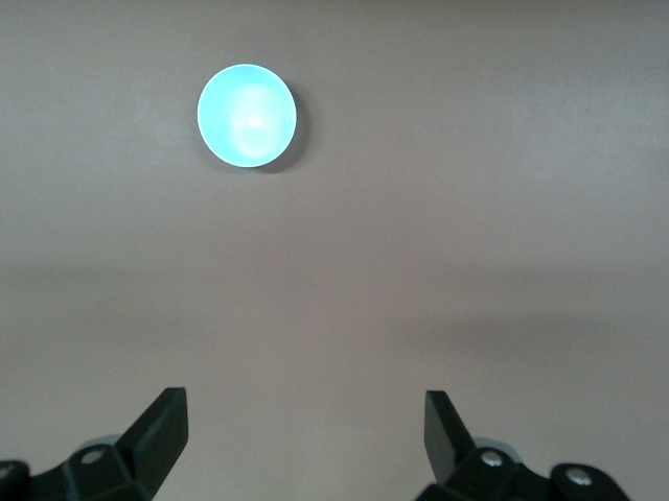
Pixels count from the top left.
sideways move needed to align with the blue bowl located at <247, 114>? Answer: left: 102 mm
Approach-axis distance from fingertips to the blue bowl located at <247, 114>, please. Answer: about 383 mm
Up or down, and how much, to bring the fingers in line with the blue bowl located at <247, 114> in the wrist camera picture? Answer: up: 195 mm
